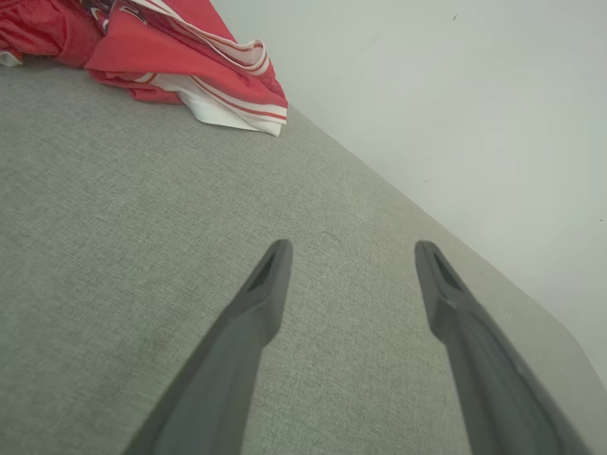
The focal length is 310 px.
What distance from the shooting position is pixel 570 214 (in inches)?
24.92

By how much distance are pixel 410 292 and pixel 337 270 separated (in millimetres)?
85

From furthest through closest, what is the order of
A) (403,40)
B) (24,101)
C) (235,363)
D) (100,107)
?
(403,40)
(100,107)
(24,101)
(235,363)

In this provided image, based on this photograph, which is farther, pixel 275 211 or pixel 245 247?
pixel 275 211

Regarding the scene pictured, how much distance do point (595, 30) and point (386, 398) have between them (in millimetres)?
674

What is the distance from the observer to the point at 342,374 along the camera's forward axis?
20.3 cm

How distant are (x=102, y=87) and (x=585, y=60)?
714 millimetres

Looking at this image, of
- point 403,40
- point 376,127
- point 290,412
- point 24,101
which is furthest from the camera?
point 376,127

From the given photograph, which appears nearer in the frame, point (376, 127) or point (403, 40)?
point (403, 40)

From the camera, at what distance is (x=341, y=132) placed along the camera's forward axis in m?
0.629

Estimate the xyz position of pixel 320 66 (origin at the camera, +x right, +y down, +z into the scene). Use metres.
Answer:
(0.031, -0.300, 0.566)

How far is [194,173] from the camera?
23.7 cm

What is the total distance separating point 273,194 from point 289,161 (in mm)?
64

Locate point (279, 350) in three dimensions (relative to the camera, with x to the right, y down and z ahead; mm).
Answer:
(-14, 74, 192)

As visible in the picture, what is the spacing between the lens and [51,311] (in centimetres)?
15.2

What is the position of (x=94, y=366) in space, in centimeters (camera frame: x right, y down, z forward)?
(-9.3, 6.3, 15.0)

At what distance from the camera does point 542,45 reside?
0.473m

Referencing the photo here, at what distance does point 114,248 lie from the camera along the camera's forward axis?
0.180 metres

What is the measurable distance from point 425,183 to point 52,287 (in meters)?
0.647

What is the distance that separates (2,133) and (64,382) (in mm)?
143

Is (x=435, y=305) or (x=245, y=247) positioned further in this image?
(x=245, y=247)

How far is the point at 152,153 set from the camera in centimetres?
22.9

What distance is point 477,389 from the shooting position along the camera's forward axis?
0.199 feet
